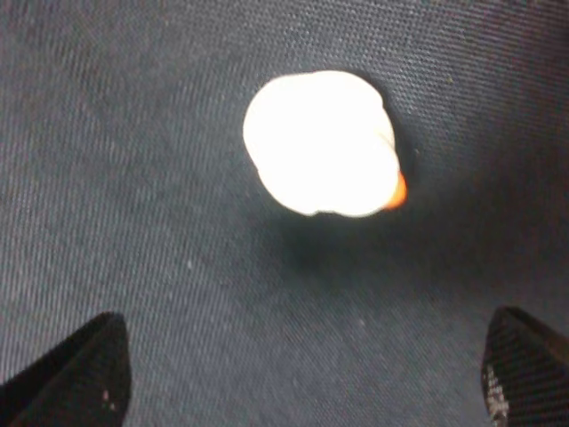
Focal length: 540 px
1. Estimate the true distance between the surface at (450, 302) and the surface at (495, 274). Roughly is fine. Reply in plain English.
Estimated: 2 cm.
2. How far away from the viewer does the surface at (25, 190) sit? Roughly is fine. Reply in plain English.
Approximately 19 cm.
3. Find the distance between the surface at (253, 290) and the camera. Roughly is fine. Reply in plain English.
Estimated at 21 cm.
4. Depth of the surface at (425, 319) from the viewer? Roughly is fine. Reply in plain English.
Estimated at 21 cm.
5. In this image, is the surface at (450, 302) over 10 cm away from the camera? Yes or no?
Yes.
